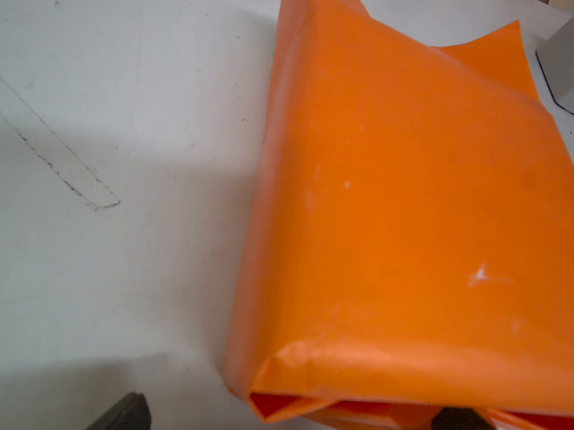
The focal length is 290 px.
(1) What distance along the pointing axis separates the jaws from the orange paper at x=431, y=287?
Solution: 1 cm
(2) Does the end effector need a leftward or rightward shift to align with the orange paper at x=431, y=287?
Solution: right
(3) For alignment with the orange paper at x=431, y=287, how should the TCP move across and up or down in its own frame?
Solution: 4 cm right, 4 cm up
